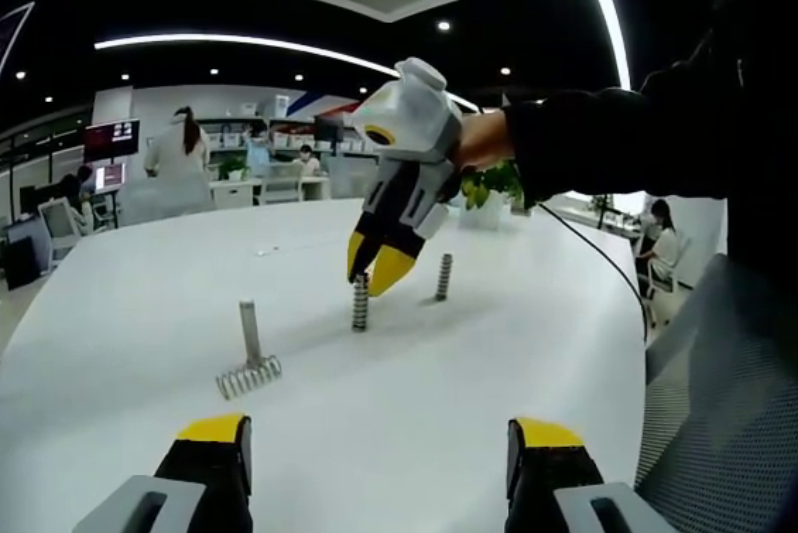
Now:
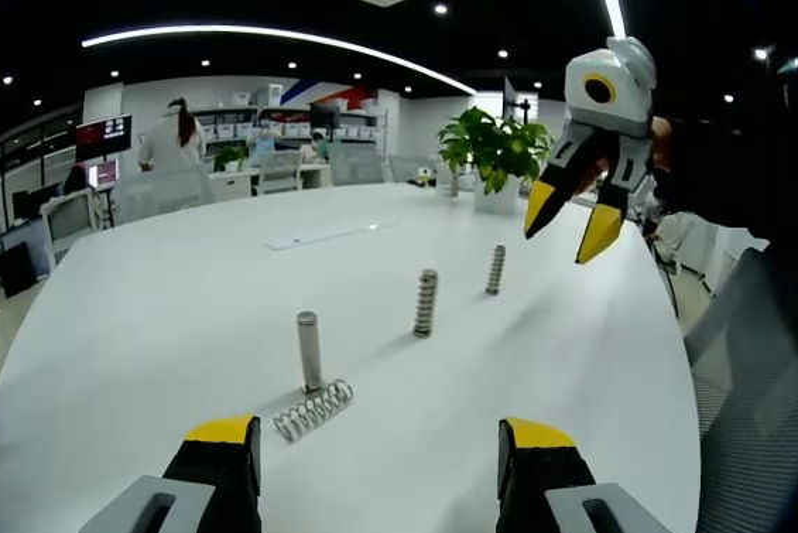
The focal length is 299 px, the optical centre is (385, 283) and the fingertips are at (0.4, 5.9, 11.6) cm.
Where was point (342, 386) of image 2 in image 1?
[274, 361]
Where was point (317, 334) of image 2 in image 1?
[254, 317]
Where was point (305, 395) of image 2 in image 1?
[246, 365]
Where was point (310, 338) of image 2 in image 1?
[248, 320]
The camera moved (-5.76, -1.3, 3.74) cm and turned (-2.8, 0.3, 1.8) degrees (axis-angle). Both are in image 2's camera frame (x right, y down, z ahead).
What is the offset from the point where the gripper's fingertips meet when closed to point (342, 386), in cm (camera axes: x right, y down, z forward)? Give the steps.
Match in image 1: (274, 361)
Lens distortion: too large to triangulate
Depth by eye ~ 19.4 cm
Right of the camera ~ -3.0 cm
Down from the camera ~ 7.0 cm
From the fingertips = (right, down, depth) - fingertips = (-3.0, 7.0, 19.4) - (0.4, 5.9, 11.6) = (-3.4, 1.1, 7.8) cm
If I closed now, would that point be between the fingertips? no
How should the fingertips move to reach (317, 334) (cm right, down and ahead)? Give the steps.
Match in image 1: (254, 317)
Lens distortion: too large to triangulate
Depth by eye ~ 16.8 cm
Right of the camera ~ -4.0 cm
Down from the camera ~ 2.9 cm
From the fingertips = (right, down, depth) - fingertips = (-4.0, 2.9, 16.8) - (0.4, 5.9, 11.6) = (-4.4, -3.0, 5.2) cm
If I closed now, would that point be between the fingertips? no
